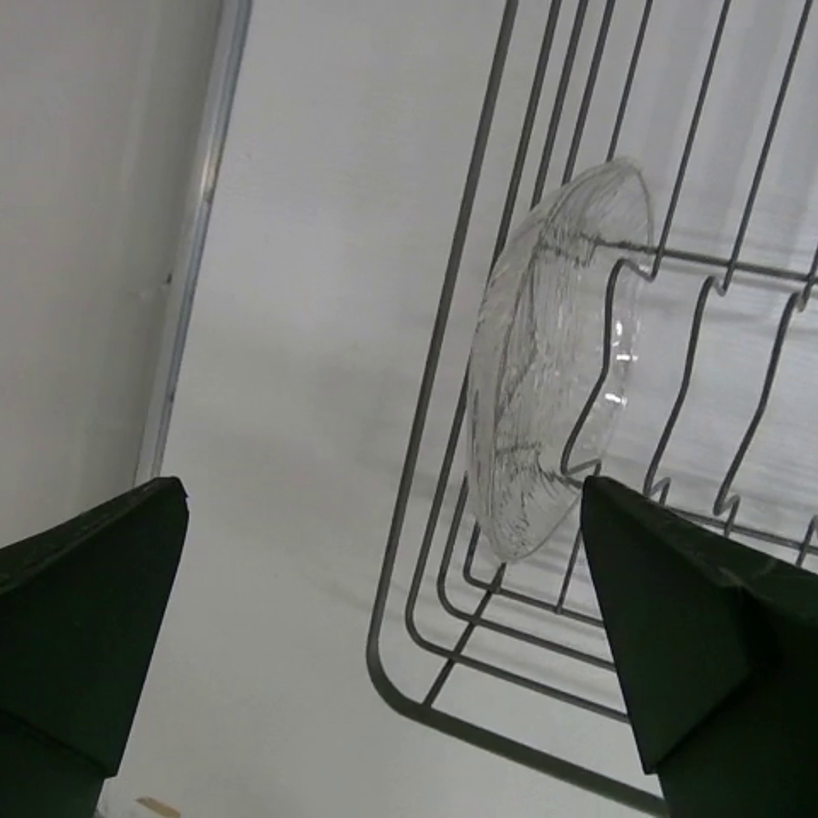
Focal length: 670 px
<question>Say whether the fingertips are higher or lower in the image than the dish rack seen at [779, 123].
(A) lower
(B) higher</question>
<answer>A</answer>
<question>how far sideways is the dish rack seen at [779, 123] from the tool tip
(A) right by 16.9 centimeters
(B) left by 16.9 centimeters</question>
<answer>A</answer>
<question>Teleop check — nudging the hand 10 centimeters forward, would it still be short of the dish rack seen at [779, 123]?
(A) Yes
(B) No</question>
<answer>A</answer>
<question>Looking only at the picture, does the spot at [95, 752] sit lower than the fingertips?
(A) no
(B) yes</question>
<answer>B</answer>
